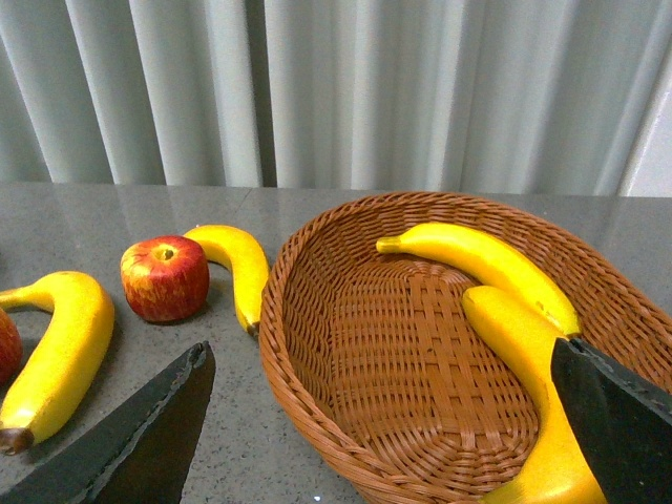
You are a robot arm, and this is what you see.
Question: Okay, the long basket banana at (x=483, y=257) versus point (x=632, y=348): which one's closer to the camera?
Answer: point (x=632, y=348)

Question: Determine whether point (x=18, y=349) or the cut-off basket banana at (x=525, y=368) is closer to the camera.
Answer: the cut-off basket banana at (x=525, y=368)

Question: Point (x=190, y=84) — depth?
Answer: 0.609 m

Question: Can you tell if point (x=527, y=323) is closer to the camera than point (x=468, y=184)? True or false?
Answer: true

